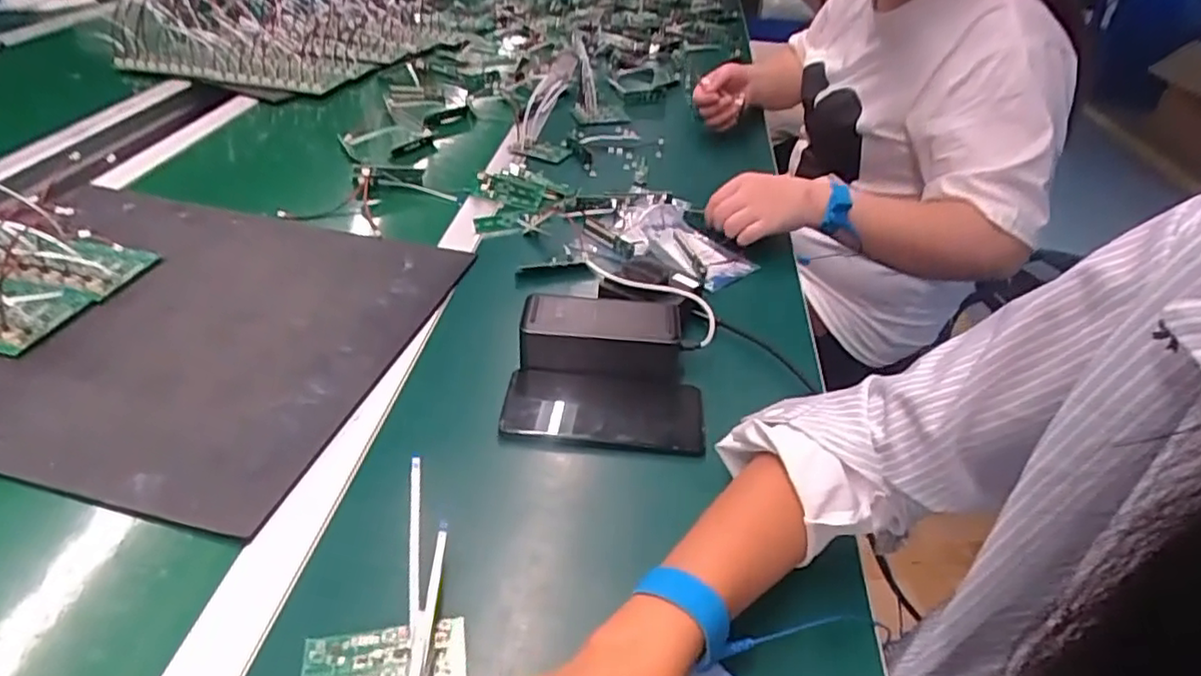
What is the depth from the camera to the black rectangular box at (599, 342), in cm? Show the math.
Edge pixels: (518, 331), (678, 343)
Physical size across the view ≈ 13.5 cm
Size in the image = sqrt((678 - 518)^2 + (343 - 331)^2) = 160 px
Focal length ≈ 670 px
Distance = focal length * physical size / size in the image = 670 * 13.5 / 160 = 56.5 cm
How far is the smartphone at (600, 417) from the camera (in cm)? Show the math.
Edge pixels: (503, 401), (703, 423)
Physical size across the view ≈ 16.0 cm
Size in the image = sqrt((703 - 503)^2 + (423 - 401)^2) = 201 px
Distance = focal length * physical size / size in the image = 670 * 16.0 / 201 = 53.3 cm
